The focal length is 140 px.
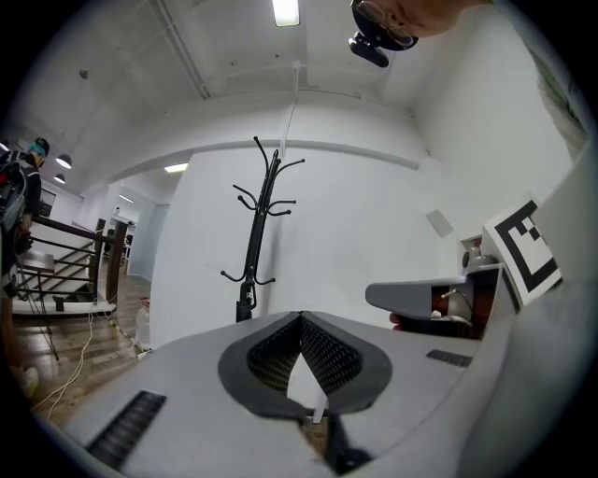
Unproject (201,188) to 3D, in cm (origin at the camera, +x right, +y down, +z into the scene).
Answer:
(-88.3, -46.3, 108.8)

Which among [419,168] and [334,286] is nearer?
[334,286]

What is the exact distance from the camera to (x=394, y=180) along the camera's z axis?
105.0 cm

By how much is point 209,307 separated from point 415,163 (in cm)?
215.0

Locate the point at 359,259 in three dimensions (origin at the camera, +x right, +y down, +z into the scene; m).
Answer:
(0.406, 0.135, 0.899)

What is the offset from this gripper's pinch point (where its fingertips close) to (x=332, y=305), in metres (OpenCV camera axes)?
(0.202, 0.370, 0.720)

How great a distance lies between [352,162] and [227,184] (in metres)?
1.09

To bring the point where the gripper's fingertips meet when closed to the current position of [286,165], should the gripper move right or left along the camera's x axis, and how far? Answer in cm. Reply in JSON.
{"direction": "left", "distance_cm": 7.7}

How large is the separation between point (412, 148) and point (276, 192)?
1.48m

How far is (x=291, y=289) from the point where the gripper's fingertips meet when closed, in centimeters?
80.3

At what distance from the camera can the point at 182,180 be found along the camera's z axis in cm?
113.2

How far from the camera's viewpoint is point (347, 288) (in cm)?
85.4

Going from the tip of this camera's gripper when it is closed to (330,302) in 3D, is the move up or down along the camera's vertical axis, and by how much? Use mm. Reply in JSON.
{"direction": "down", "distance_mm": 352}

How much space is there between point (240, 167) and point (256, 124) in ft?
1.93

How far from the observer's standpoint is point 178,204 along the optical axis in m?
1.06

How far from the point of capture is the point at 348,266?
0.89 metres

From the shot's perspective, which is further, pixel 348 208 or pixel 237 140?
pixel 237 140

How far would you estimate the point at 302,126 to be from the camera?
3.791ft

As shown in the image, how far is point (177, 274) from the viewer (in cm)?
90.3

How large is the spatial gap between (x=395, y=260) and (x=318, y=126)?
1.38 metres

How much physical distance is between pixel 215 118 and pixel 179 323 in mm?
2288

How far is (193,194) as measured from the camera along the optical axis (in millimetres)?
1076

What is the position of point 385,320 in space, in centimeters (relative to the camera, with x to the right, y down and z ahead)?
(58.6, 55.5, 78.8)

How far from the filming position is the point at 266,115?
1.26 m
